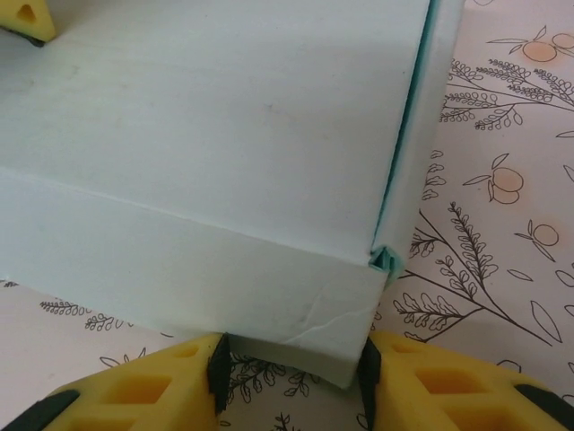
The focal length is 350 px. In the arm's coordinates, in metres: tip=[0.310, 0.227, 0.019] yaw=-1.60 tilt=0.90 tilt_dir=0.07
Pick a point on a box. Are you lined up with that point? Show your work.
Box: at (206, 135)
Spot straight below the gripper: (294, 348)
Error right in the picture ≈ -0.015 m
Error up in the picture ≈ 0.044 m
Picture right, in the arm's axes = (cos(yaw), sin(yaw)) = (cos(-1.60), sin(-1.60)) = (-0.029, -1.000)
Picture up, in the arm's axes = (-sin(yaw), cos(yaw)) = (1.000, -0.029)
Move = error right × picture right + error up × picture up = -0.015 × (-0.029, -1.000) + 0.044 × (1.000, -0.029) = (0.044, 0.014) m
Goal = tip + move = (0.310, 0.227) + (0.044, 0.014) = (0.354, 0.241) m
Length of the move = √(0.044² + 0.014²) = 0.046 m
Lined up (within 0.02 m)? 0.046 ≥ 0.02, so no
